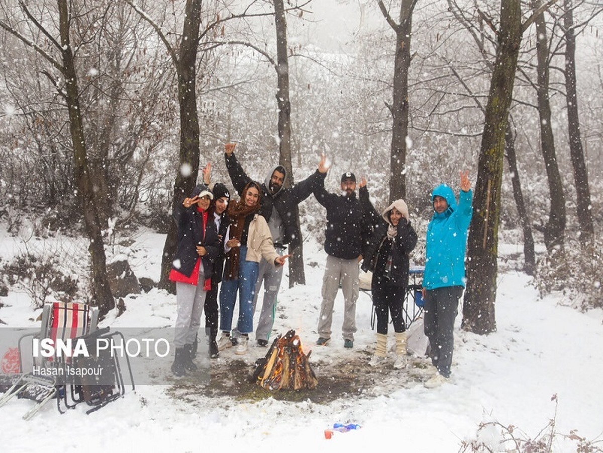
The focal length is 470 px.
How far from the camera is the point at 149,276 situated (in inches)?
362

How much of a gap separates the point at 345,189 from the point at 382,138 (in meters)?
15.6

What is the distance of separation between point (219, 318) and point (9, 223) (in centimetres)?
756

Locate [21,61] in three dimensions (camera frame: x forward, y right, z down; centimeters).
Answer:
(1214, -718, -423)

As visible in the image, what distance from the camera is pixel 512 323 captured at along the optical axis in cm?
770

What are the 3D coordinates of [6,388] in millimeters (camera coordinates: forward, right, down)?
(4559, -2835, 1559)

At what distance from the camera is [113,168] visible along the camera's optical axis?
12508mm

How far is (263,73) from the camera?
19578 millimetres

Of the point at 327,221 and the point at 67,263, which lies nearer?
the point at 327,221

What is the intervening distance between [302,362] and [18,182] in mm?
10743

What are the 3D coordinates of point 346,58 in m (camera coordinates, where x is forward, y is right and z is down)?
(27.70, 2.66, -9.83)

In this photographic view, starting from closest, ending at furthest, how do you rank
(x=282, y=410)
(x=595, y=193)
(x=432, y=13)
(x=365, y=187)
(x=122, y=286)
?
1. (x=282, y=410)
2. (x=365, y=187)
3. (x=122, y=286)
4. (x=432, y=13)
5. (x=595, y=193)

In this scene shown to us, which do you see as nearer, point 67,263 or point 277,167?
point 277,167

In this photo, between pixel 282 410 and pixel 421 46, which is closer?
pixel 282 410

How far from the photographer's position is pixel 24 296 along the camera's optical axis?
27.9 feet

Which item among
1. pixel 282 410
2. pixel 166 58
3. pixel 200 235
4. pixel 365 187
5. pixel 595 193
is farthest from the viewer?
pixel 595 193

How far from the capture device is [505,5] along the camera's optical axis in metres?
6.74

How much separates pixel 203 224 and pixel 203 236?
139 mm

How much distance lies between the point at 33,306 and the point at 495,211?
7592mm

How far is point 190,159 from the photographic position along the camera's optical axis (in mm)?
8047

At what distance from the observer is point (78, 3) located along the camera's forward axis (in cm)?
984

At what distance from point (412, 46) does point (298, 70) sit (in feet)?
34.4

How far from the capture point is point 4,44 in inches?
436
